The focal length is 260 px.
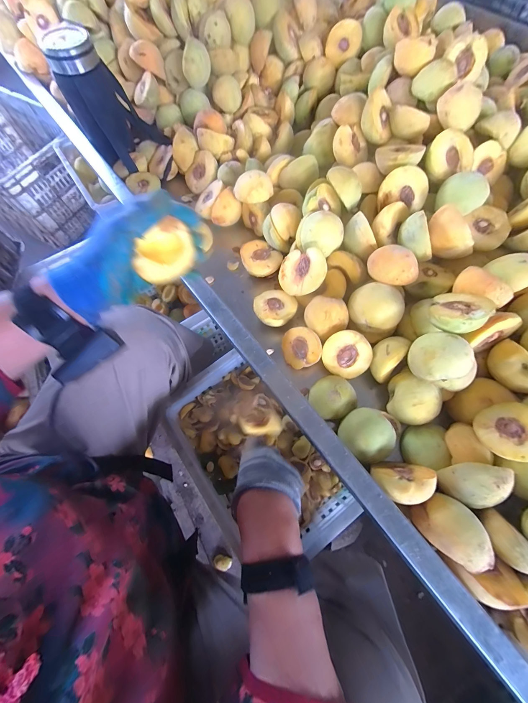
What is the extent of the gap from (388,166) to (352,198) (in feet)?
0.226

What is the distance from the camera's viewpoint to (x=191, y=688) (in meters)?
0.257

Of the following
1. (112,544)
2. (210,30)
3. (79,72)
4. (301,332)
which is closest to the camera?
(112,544)

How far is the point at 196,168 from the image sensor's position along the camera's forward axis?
1.586ft

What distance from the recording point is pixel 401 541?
0.838 ft

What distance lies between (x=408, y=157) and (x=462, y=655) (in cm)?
88.5

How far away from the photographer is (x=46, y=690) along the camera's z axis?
147mm

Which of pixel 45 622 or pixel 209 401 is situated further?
pixel 209 401

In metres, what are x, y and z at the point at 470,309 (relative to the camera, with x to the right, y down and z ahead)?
(0.224, -0.046, 0.282)

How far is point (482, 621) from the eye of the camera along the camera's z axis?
0.759ft

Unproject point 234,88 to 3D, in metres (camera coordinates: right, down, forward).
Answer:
(-0.061, -0.541, 0.534)

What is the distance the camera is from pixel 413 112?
0.382 m

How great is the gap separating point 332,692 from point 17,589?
235 millimetres

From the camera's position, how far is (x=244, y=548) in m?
0.250

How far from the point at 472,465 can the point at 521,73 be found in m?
0.810

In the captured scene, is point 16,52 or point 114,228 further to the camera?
point 16,52

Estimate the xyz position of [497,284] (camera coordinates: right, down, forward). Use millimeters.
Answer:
(261, -75, 291)

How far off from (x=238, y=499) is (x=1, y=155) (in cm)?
159.9

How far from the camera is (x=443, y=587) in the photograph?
0.789 feet

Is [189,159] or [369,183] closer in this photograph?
[369,183]

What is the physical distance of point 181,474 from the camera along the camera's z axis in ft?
2.243

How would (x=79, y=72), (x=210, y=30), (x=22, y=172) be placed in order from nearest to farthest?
(x=79, y=72) < (x=210, y=30) < (x=22, y=172)

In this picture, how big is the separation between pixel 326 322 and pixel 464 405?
0.190m
